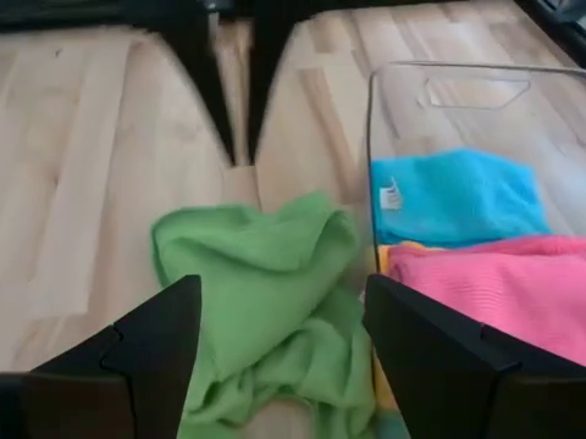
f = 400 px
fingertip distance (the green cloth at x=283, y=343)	157 mm
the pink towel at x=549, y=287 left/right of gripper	right
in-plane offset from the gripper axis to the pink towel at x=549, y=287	right by 127 mm, down by 36 mm
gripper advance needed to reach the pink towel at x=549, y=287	63 mm
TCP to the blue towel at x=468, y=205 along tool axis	176 mm
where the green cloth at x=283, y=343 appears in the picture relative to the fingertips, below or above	below
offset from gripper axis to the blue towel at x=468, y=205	right by 146 mm, down by 33 mm
